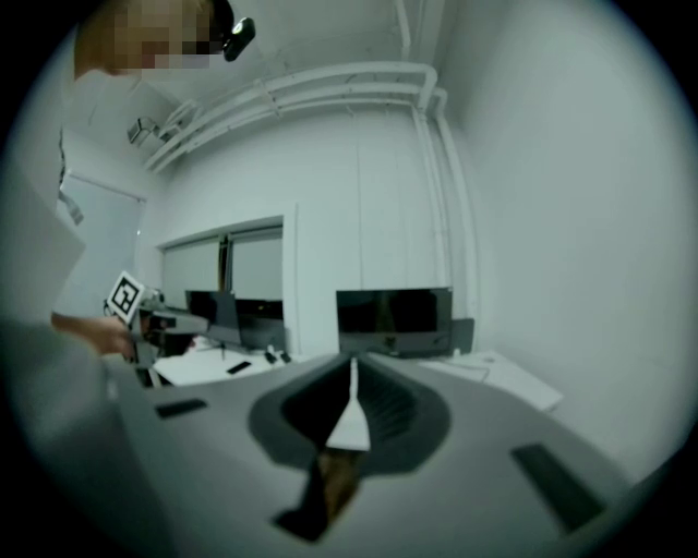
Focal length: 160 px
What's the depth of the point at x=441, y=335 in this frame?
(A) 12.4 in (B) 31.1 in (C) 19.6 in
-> B
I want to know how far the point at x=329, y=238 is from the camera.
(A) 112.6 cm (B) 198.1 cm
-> A
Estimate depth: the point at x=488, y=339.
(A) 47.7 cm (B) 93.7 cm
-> B
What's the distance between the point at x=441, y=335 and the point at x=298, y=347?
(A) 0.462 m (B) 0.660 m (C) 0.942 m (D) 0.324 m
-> C
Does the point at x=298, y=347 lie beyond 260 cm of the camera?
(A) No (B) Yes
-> A
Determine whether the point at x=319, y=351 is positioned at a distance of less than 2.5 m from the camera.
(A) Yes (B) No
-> A
